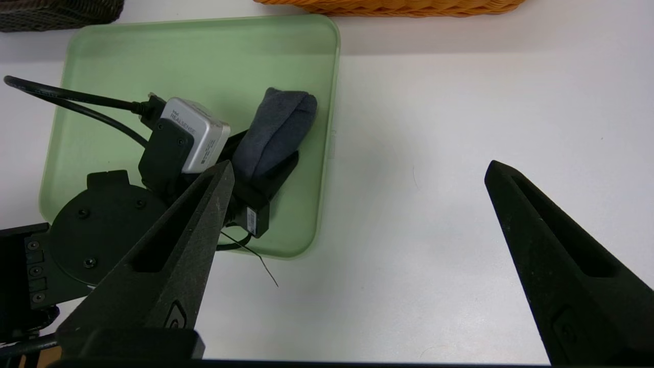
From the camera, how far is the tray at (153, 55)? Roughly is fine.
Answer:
427 mm
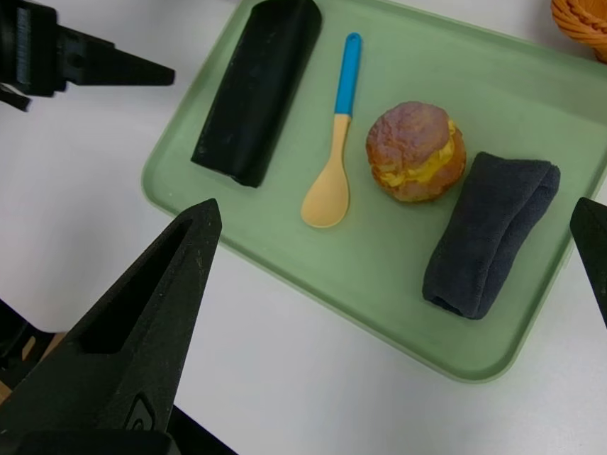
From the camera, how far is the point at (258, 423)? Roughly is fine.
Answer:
382 mm
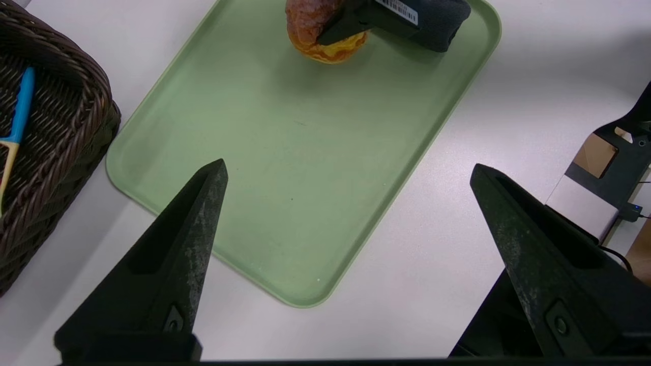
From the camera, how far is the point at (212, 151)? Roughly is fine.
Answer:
345 mm
